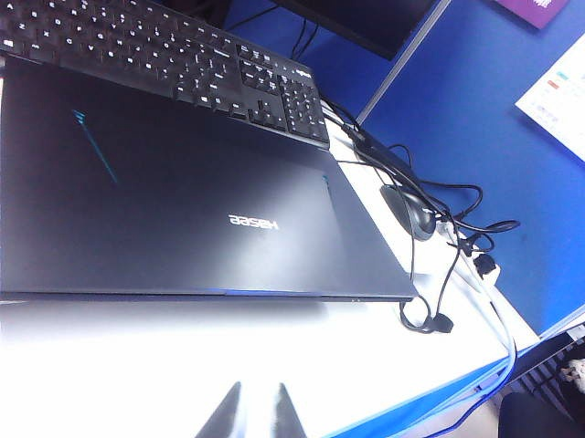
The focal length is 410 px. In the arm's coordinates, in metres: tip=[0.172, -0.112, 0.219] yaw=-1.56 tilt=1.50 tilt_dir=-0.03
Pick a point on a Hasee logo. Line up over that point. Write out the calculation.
Hasee logo: pixel (253, 221)
Where the gripper would land: below the image
Offset right in the image ≈ 0.024 m
Offset up in the image ≈ 0.237 m
Image right, in the arm's axes = (cos(yaw), sin(yaw)) = (cos(-1.56), sin(-1.56)) = (0.011, -1.000)
Image up, in the arm's axes = (-sin(yaw), cos(yaw)) = (1.000, 0.011)
Move = offset right · image right + offset up · image up = 0.024 · (0.011, -1.000) + 0.237 · (1.000, 0.011) = (0.237, -0.021) m
New position = tip + move = (0.172, -0.112) + (0.237, -0.021) = (0.409, -0.133) m
Length of the move = √(0.237² + (-0.021)²) = 0.238 m
Lined up already (within 0.02 m)? 0.238 ≥ 0.02, so no
